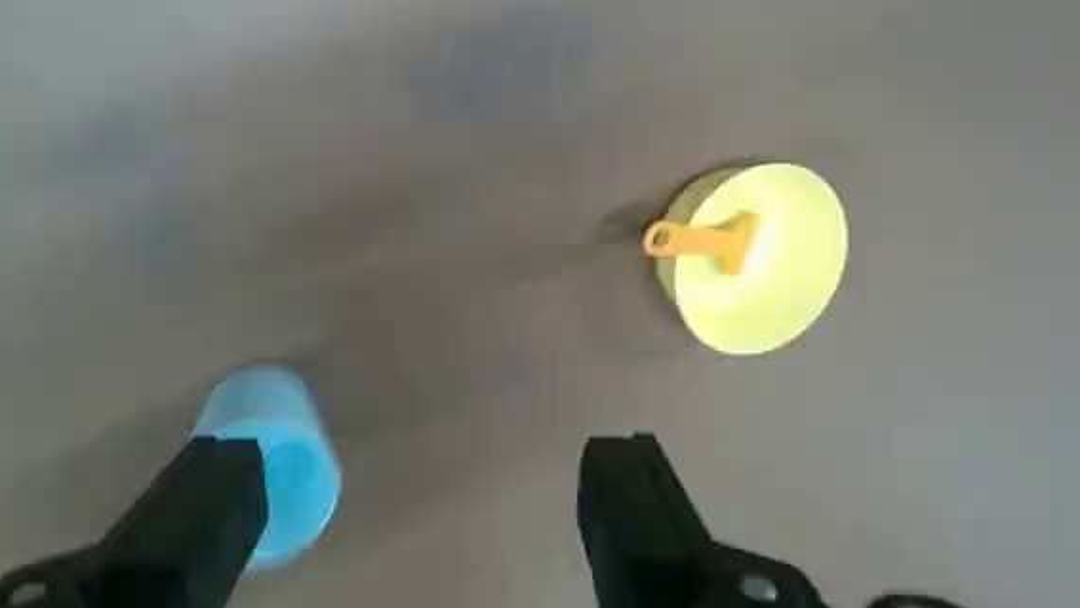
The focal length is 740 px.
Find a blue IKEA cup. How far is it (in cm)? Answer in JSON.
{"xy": [261, 403], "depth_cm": 36.4}
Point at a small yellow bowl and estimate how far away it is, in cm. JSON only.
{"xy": [747, 313], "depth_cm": 47.1}
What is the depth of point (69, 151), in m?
0.359
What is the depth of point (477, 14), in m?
0.396
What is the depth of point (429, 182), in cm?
41.3
